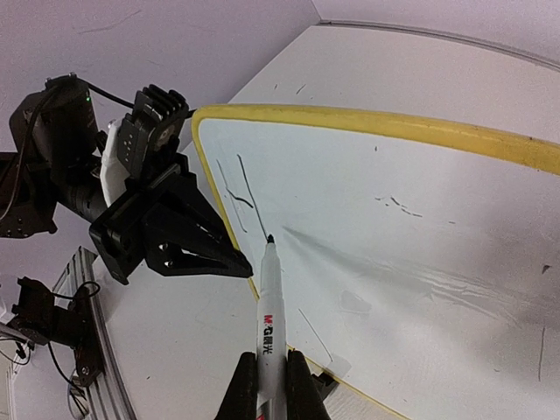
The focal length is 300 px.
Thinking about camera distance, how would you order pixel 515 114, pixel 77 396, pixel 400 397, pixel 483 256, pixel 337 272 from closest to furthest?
pixel 483 256
pixel 337 272
pixel 400 397
pixel 515 114
pixel 77 396

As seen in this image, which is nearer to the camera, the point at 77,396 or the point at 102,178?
the point at 102,178

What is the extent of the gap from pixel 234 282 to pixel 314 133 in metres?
0.278

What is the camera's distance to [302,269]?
0.510ft

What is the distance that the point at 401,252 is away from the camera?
3.81 inches

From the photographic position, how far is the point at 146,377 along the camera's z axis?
337 millimetres

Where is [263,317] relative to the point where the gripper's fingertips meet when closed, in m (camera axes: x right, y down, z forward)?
(-0.006, -0.013, 0.008)

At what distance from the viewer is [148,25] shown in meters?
0.438

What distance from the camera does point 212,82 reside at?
0.564 metres

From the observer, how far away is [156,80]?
0.498 m

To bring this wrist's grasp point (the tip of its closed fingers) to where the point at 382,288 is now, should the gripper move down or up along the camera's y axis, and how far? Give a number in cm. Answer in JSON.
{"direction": "up", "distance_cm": 1.9}

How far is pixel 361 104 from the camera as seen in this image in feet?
1.255

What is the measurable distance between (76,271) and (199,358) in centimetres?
40.0

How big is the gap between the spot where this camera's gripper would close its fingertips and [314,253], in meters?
0.056

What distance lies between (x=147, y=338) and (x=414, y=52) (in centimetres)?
57.2

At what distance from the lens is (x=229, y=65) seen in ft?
1.856

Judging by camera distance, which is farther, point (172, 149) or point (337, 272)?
point (172, 149)

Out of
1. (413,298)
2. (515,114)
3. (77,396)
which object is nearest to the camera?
(413,298)

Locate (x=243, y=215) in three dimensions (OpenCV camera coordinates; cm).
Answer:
(-1.6, 0.3, 16.7)

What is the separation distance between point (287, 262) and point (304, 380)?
0.300ft

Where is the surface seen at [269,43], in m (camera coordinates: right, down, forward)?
(-0.007, -0.365, 0.590)

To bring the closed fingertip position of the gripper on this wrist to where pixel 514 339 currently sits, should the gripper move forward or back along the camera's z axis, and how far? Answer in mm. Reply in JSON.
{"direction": "back", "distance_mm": 19}

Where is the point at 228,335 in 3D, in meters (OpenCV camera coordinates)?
(-0.049, 0.138, 0.312)

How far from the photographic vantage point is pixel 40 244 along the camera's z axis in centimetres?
50.4

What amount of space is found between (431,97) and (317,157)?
31.9cm

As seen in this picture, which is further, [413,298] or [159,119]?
[159,119]

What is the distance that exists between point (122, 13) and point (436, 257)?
1.866ft
